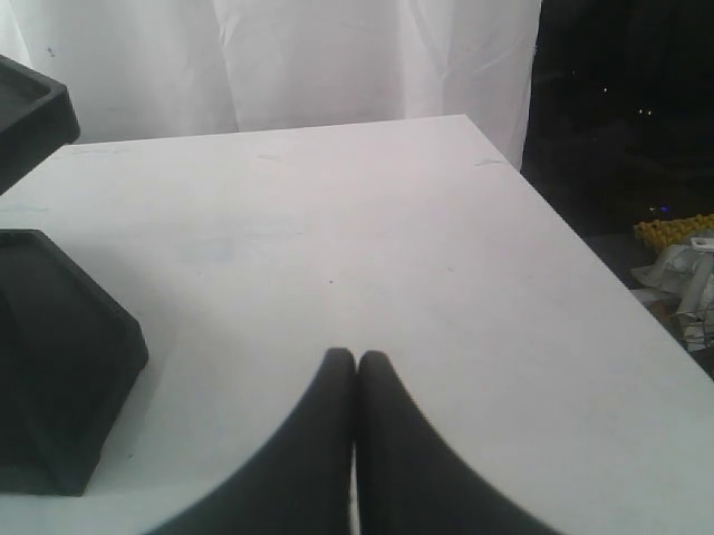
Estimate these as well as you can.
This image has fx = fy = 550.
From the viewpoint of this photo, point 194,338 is 38.8 centimetres away.
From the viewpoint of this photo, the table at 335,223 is 50.3 centimetres away.
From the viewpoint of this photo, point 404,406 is 9.7 centimetres away.
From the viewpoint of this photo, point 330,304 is 40.9 centimetres away.
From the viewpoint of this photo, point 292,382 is 34.7 centimetres away.
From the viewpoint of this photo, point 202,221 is 52.3 centimetres away.
